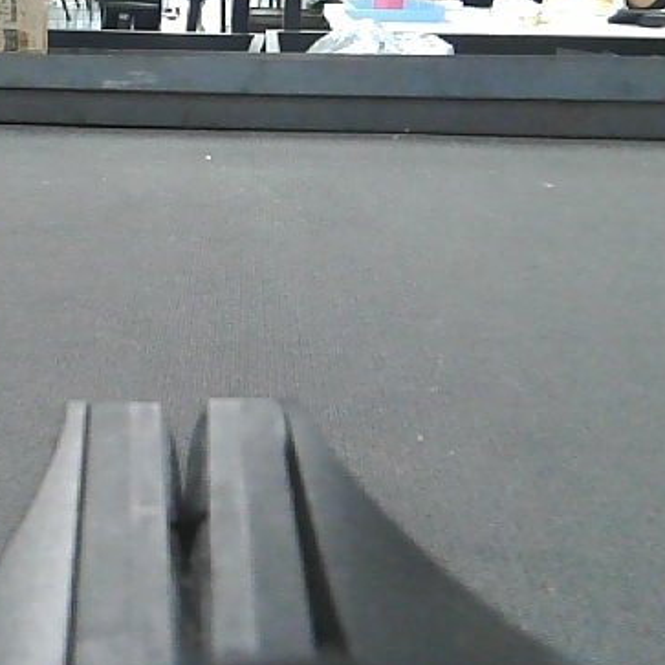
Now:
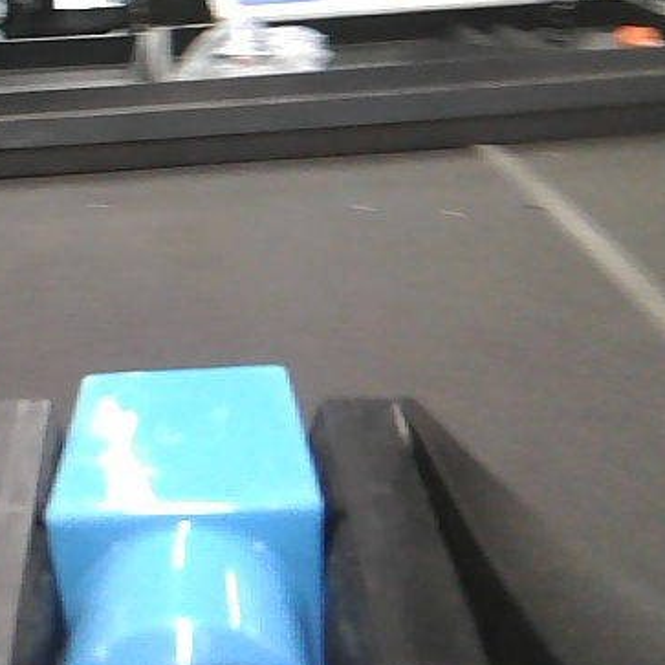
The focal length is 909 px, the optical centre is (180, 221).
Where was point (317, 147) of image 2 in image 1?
[477, 123]
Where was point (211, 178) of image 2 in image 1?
[346, 144]
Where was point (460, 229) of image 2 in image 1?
out of view
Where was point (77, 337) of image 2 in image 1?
[186, 280]
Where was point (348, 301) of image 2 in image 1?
[550, 275]
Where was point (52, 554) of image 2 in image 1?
moved
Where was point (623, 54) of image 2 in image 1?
out of view
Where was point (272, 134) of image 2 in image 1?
[423, 102]
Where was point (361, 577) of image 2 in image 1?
on the gripper
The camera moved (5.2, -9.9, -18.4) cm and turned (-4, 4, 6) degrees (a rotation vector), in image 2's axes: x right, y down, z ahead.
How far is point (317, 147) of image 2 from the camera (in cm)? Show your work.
In image 1: (477, 123)
Lens distortion: small
Corrected for the turn = (477, 123) rotated by (4, -4, -6) degrees = (396, 34)
Shift in y = 34 - 147 = -113 px
Pixels from centre = 34 - 221 = -187 px
Depth = (focal length * move down - pixels from centre * move ahead) / shift = (909 * (-9.9) - (-187) * (-18.4)) / (-113) = (-8999.1 - 3440.8) / (-113) = -12439.9 / (-113) = 110.1 cm
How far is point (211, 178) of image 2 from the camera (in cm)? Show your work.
In image 1: (346, 144)
Lens distortion: small
Corrected for the turn = (346, 144) rotated by (4, -4, -6) degrees = (270, 67)
Shift in y = 67 - 178 = -111 px
Pixels from centre = 67 - 221 = -154 px
Depth = (focal length * move down - pixels from centre * move ahead) / shift = (909 * (-9.9) - (-154) * (-18.4)) / (-111) = (-8999.1 - 2833.6) / (-111) = -11832.7 / (-111) = 106.6 cm
